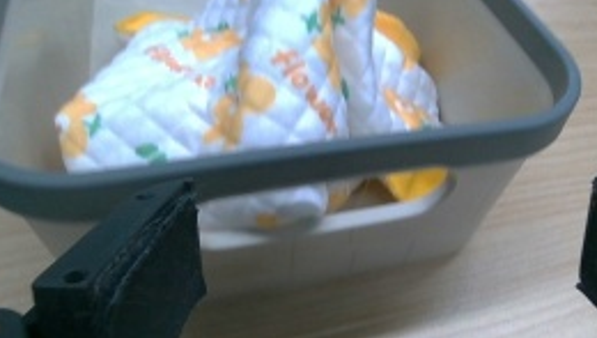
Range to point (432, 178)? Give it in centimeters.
Estimated at 21.3 centimeters.
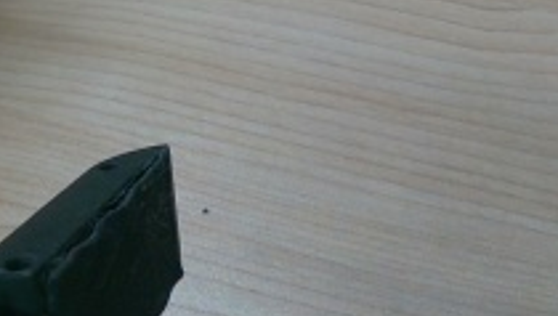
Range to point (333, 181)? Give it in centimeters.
Estimated at 15.1 centimeters.
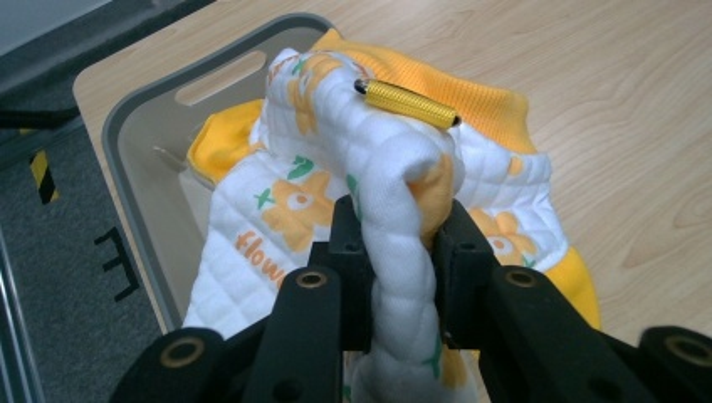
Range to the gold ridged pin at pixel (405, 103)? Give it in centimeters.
Estimated at 8.4 centimeters.
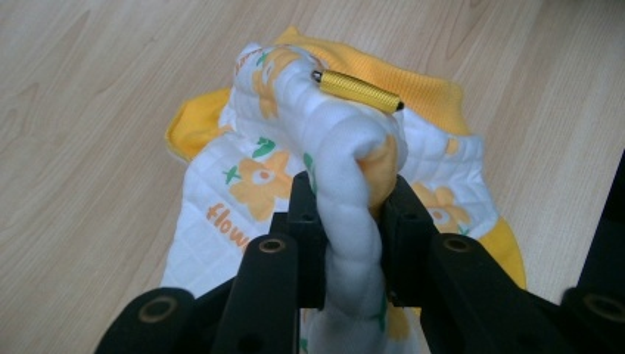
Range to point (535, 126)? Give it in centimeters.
Estimated at 22.2 centimeters.
